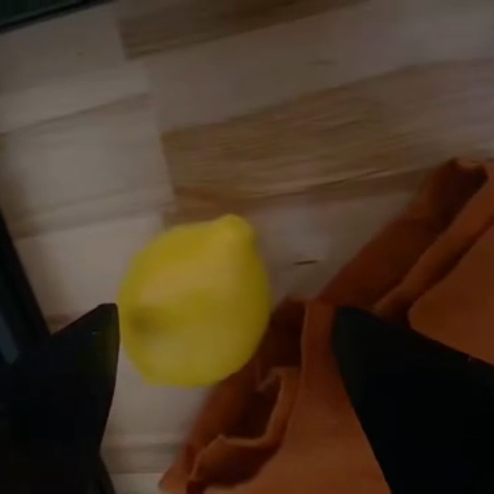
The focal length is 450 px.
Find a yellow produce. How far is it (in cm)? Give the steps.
Pixel: (194, 299)
Edges: (177, 225), (211, 385)
Size in pixels = sqrt((211 - 177)^2 + (385 - 225)^2) = 164 px
Physical size ≈ 4.6 cm
Distance from the camera = focal length * physical size / size in pixels = 450 * 4.6 / 164 = 12.6 cm
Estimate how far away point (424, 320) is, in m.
0.119
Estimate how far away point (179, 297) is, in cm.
11.6
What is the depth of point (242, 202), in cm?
13.3
